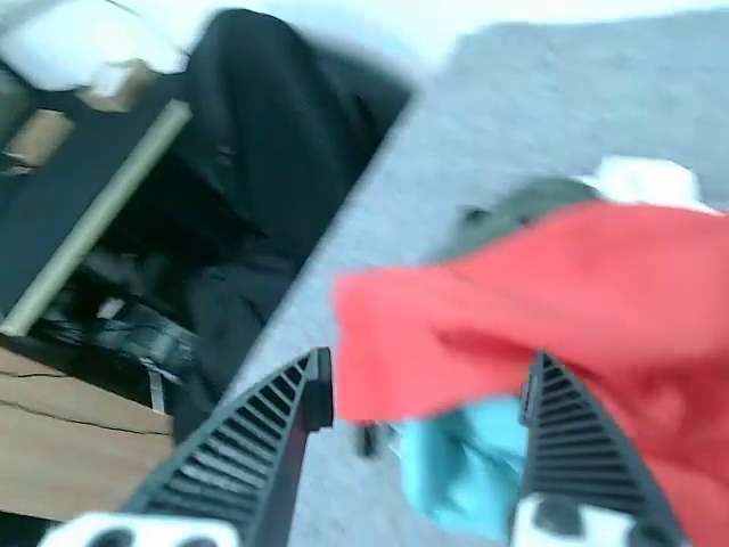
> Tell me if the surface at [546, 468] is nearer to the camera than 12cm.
yep
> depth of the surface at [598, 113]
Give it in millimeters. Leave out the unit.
395
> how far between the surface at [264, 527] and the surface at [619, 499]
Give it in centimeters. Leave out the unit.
6
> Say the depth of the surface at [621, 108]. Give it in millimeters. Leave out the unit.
390
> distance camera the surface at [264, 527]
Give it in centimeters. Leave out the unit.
8
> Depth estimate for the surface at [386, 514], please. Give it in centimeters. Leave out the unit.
31
